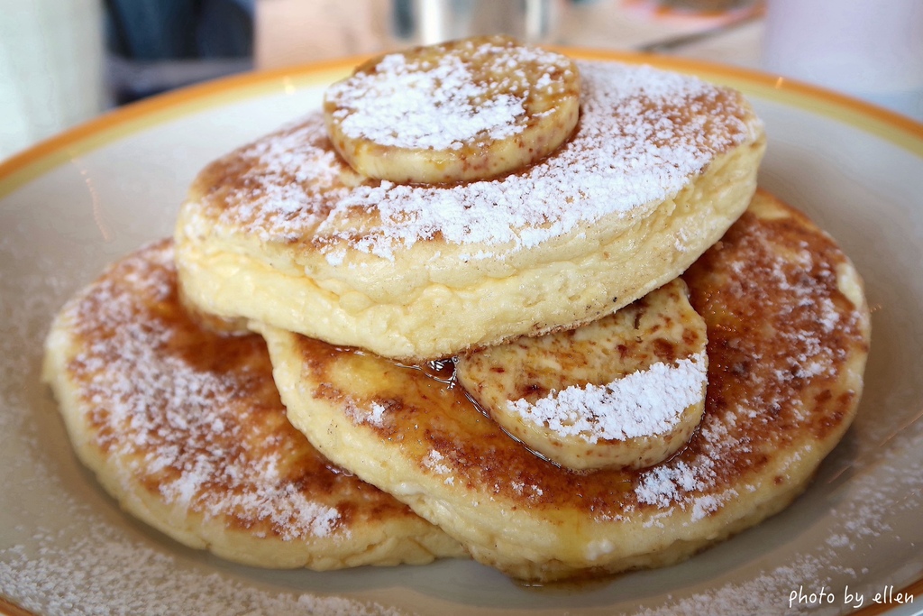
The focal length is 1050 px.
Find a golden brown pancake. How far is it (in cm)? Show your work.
Position in the image: (615, 511)
Endpoints: (329, 456), (863, 359)
Span in pixels = sqrt((863 - 329)**2 + (456 - 359)**2) = 543 px
Real span ~ 10.3 cm
Distance from the camera = focal length * real span / span in pixels = 1050 * 10.3 / 543 = 19.9 cm
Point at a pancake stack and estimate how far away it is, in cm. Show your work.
Position in the image: (471, 331)
Endpoints: (45, 375), (859, 286)
Span in pixels = sqrt((859 - 45)**2 + (375 - 286)**2) = 819 px
Real span ~ 15.9 cm
Distance from the camera = focal length * real span / span in pixels = 1050 * 15.9 / 819 = 20.4 cm
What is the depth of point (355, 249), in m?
0.195
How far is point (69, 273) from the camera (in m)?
0.270
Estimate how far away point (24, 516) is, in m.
0.203
